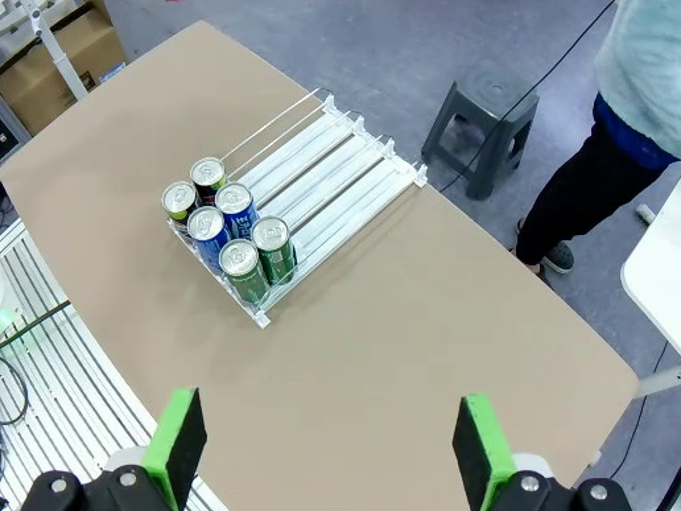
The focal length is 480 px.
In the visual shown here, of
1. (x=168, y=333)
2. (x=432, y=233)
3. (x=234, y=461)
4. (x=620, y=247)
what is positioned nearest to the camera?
(x=234, y=461)

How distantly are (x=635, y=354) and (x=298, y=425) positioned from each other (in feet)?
5.178

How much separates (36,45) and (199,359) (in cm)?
195.4

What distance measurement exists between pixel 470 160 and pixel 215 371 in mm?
1532

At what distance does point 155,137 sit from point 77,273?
0.995 ft

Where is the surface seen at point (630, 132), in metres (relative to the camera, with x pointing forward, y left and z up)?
(0.863, -0.621, 0.266)

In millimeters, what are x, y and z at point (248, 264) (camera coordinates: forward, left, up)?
(593, 116, -11)

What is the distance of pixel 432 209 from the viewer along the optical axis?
79.2 centimetres

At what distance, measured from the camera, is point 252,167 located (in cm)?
82.8

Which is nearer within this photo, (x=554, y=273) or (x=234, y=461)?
(x=234, y=461)

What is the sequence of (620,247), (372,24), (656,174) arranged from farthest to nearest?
(372,24)
(620,247)
(656,174)

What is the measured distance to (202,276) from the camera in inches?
29.20

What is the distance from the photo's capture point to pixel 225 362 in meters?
0.685

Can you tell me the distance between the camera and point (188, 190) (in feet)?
2.168

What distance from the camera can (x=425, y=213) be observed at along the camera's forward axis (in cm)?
78.9

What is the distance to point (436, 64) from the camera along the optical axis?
7.111 ft

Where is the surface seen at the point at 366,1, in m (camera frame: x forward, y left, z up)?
(2.341, -0.151, 1.385)

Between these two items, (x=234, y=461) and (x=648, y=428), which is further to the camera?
(x=648, y=428)

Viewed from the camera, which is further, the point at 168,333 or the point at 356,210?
the point at 356,210

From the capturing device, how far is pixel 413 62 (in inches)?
85.22

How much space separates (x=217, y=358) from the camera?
687 mm

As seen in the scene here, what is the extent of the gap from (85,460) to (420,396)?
0.619 meters

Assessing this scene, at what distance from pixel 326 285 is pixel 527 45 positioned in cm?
219.6
